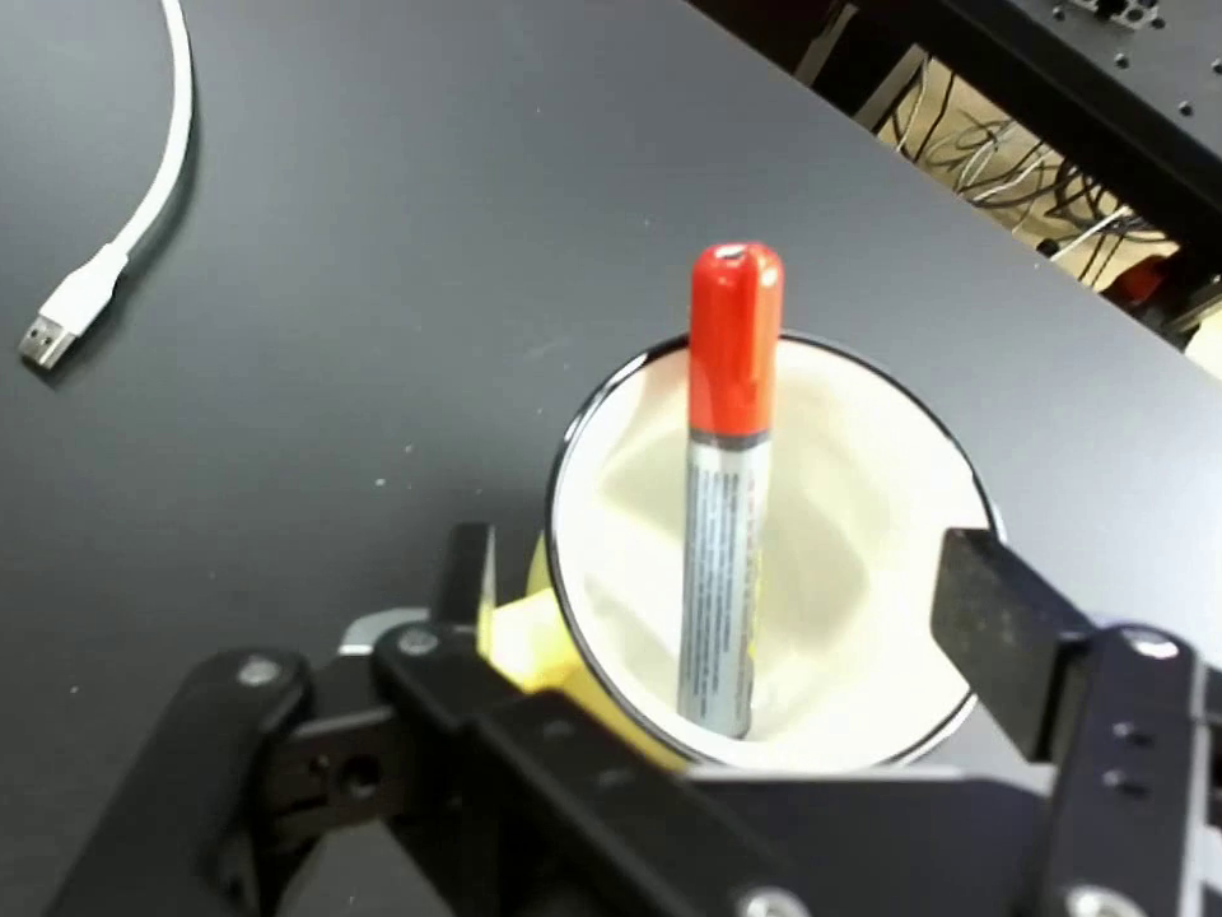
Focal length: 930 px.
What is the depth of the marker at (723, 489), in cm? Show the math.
True size ≈ 1.5 cm
Edge pixels: (688, 488), (767, 491)
Size in pixels = √((767 − 688)² + (491 − 488)²) = 79 px
Depth = focal length × true size / size in pixels = 930 × 1.5 / 79 = 17.7 cm
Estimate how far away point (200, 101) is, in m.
0.304
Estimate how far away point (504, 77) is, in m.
0.323
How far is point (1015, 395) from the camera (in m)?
0.308
